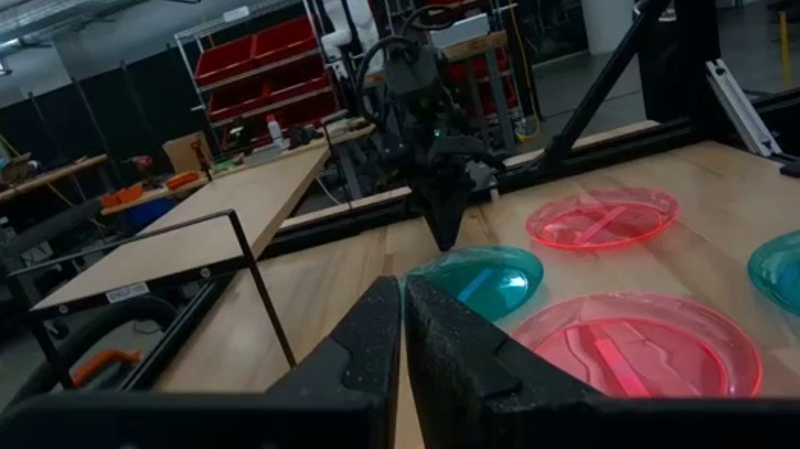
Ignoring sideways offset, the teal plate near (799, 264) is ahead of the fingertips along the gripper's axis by 247 mm.
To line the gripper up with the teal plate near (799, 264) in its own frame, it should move 325 mm to the right and 107 mm down.
